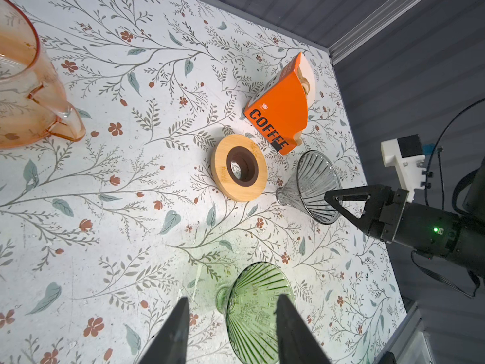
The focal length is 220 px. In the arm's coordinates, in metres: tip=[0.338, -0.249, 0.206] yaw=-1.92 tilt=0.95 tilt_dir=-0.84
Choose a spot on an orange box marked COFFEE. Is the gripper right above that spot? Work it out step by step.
Orange box marked COFFEE: pixel (281, 111)
Where the gripper would land: (135, 283)
Error right in the picture ≈ 0.180 m
Error up in the picture ≈ 0.238 m
Picture right, in the arm's axes = (cos(yaw), sin(yaw)) = (cos(-1.92), sin(-1.92)) = (-0.342, -0.940)
Picture up, in the arm's axes = (-sin(yaw), cos(yaw)) = (0.940, -0.342)
Move = error right × picture right + error up × picture up = 0.180 × (-0.342, -0.940) + 0.238 × (0.940, -0.342) = (0.162, -0.251) m
Target = tip + move = (0.338, -0.249) + (0.162, -0.251) = (0.500, -0.500) m
Length of the move = √(0.162² + (-0.251)²) = 0.299 m
Lined up (within 0.02 m)? 0.299 ≥ 0.02, so no
